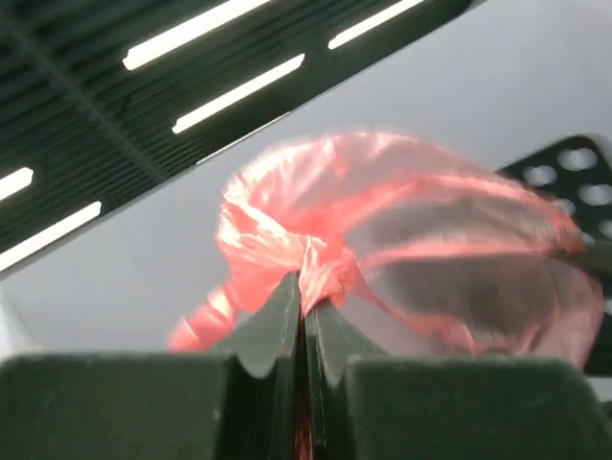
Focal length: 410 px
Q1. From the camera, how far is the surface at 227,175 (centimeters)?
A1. The camera is 73.8 centimeters from the surface at 227,175.

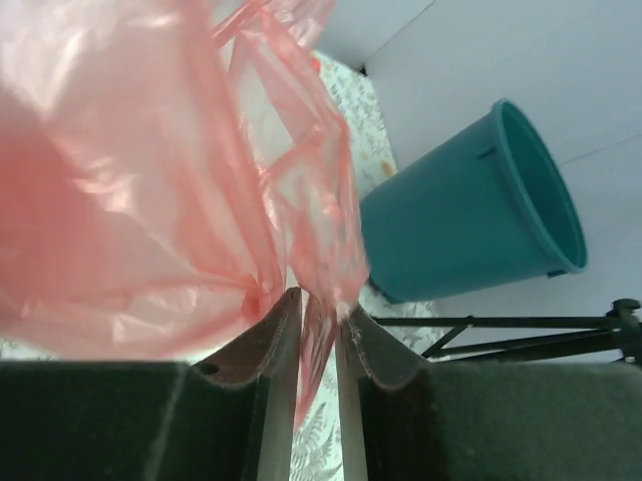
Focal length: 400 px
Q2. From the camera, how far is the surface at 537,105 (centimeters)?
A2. The camera is 65.2 centimeters from the surface at 537,105.

